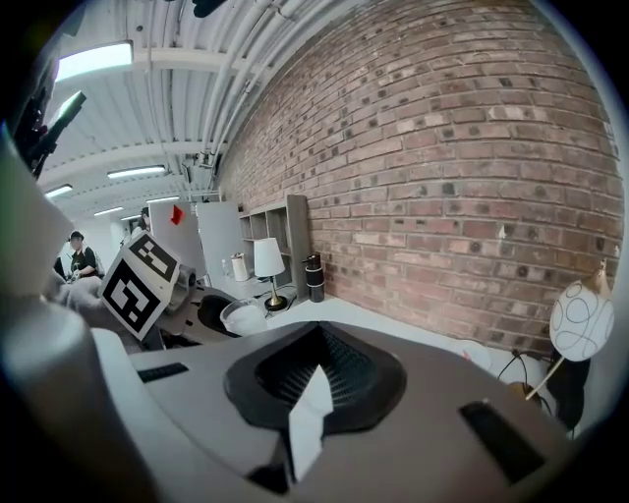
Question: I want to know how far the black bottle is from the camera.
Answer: 741 mm

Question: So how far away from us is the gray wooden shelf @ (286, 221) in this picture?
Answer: 1011 mm

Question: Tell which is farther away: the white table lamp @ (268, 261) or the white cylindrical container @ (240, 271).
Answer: the white cylindrical container

